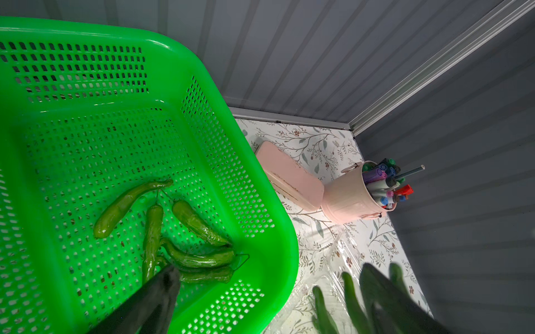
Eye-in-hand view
Which side of centre, right or left, is the only one the part of the green basket located at 116,116 is absent from?
right

Want the green basket located at 116,116 closer to the image centre? Push it from which side, left or right?
left

